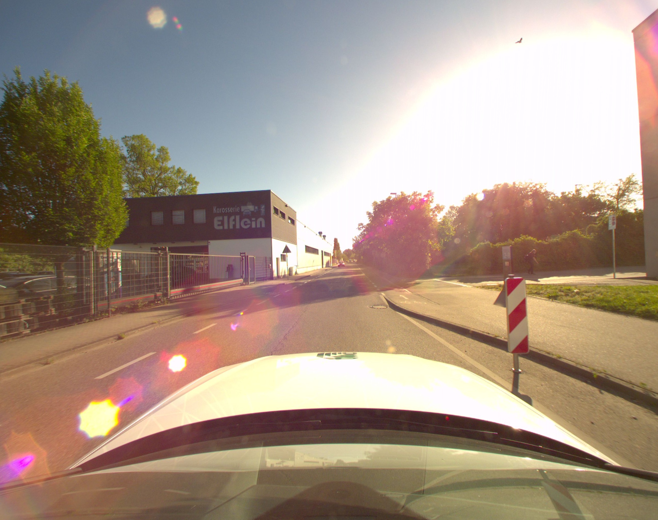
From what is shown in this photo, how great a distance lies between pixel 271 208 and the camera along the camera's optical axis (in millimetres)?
22790

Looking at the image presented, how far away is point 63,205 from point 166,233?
686 inches

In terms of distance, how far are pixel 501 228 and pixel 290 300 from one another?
5333 cm

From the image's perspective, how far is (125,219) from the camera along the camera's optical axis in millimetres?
8350

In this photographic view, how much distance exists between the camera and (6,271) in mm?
5280

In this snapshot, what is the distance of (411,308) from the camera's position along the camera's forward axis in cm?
757

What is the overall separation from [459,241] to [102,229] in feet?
228

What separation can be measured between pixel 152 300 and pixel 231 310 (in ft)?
10.3

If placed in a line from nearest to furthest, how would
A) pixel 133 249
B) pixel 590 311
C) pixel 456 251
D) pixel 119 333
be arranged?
pixel 119 333 < pixel 590 311 < pixel 133 249 < pixel 456 251

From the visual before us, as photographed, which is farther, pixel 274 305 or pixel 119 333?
pixel 274 305

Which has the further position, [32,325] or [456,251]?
[456,251]

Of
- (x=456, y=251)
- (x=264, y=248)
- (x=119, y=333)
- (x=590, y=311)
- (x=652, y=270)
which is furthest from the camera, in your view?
(x=456, y=251)

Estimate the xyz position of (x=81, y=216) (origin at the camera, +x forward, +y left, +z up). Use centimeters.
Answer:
(722, 739, 122)

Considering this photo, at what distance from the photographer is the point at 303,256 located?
121 feet

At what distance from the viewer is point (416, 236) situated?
872 inches

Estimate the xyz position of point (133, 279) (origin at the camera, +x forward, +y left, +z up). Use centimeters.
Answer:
(831, 675, -68)

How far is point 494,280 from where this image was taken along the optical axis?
15.7 m

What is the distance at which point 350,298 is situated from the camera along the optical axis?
10245mm

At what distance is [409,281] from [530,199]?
51.3 m

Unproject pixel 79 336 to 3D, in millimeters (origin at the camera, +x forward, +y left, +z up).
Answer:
(5575, 5754, -1737)

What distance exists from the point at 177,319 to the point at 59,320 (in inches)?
117

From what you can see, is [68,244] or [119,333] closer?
[119,333]

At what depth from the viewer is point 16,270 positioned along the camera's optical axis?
5.41 m
